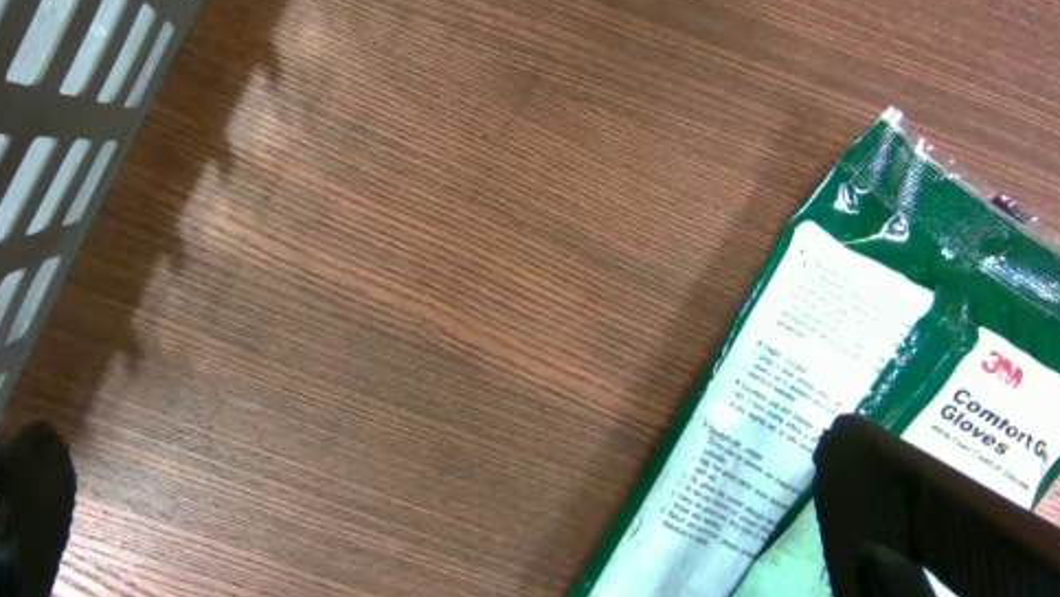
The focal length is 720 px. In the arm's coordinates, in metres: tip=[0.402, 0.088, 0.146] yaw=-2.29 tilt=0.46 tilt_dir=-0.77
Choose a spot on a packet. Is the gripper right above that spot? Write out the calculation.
Packet: pixel (922, 323)
Where the gripper would land: (431, 306)
Gap right in the picture ≈ 0.171 m
Gap up in the picture ≈ -0.004 m
Picture right, in the arm's axes = (cos(yaw), sin(yaw)) = (cos(-2.29), sin(-2.29)) = (-0.659, -0.752)
Picture up, in the arm's axes = (-sin(yaw), cos(yaw)) = (0.752, -0.659)
Move = gap right · picture right + gap up · picture up = 0.171 · (-0.659, -0.752) + (-0.004) · (0.752, -0.659) = (-0.116, -0.126) m
New position = tip + move = (0.402, 0.088) + (-0.116, -0.126) = (0.286, -0.038) m
Distance to move = √((-0.116)² + (-0.126)²) = 0.171 m
Lined up (within 0.02 m)? 0.171 ≥ 0.02, so no
